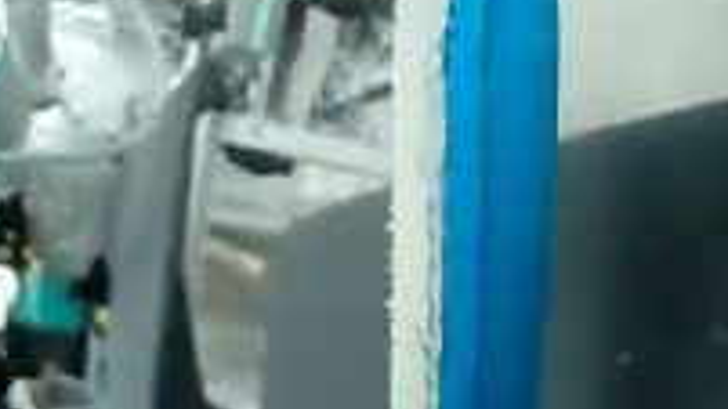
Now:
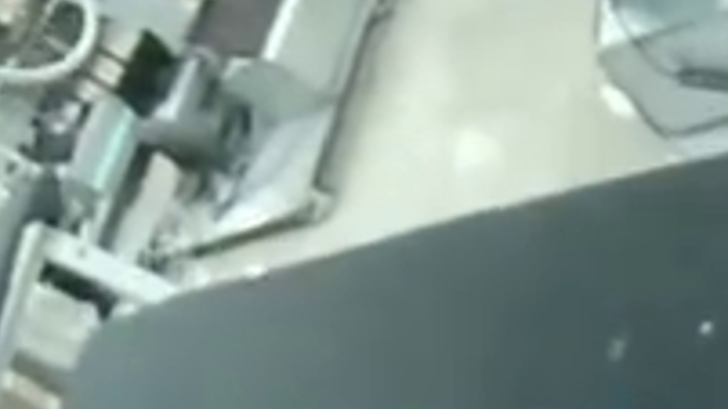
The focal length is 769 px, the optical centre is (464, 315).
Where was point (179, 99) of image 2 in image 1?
out of view
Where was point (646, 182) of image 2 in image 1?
out of view
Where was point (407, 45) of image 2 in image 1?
out of view
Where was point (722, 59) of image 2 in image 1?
out of view
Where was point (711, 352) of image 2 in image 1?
out of view
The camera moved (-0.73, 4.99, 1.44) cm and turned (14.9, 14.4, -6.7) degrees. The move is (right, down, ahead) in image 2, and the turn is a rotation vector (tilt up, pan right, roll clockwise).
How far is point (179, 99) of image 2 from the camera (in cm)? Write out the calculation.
In image 1: out of view, so can't triangulate
Estimated depth ≈ 211.0 cm
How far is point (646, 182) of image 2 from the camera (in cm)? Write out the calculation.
In image 1: out of view, so can't triangulate
Estimated depth ≈ 26.8 cm
